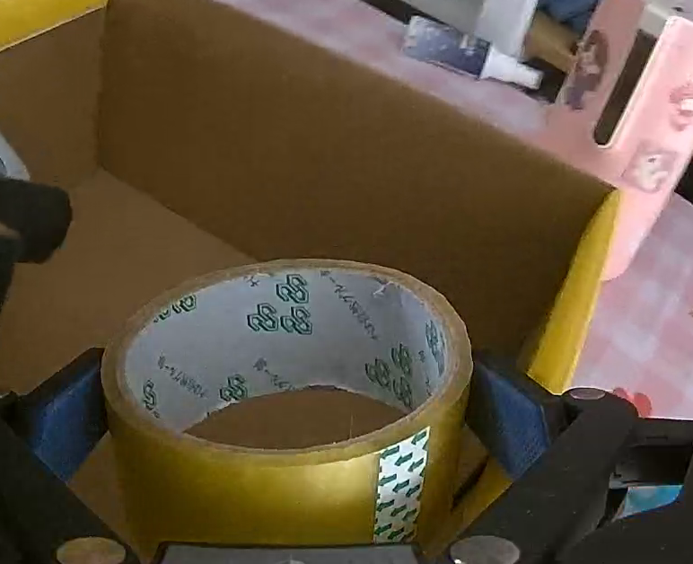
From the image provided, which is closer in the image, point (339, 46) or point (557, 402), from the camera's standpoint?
point (557, 402)

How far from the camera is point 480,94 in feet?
1.643

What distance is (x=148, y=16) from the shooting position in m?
0.268

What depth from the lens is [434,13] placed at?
61.7 centimetres

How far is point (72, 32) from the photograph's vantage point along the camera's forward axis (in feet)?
0.863

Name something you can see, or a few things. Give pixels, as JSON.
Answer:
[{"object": "tape roll", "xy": [287, 392]}]

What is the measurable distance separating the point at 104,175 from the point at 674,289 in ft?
1.129

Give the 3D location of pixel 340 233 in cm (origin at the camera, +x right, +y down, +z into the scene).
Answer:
(-0.3, -2.1, 29.1)

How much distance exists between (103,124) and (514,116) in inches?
12.15

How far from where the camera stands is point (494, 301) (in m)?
0.266

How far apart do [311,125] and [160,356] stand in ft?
0.522

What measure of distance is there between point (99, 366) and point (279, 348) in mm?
57

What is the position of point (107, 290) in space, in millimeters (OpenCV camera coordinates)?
(-105, 5, 283)

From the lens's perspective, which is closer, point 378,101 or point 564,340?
point 564,340

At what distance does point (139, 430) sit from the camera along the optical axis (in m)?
0.103

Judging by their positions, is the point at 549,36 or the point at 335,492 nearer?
the point at 335,492

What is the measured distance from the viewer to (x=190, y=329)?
0.147m

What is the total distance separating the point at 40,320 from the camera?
0.262 m
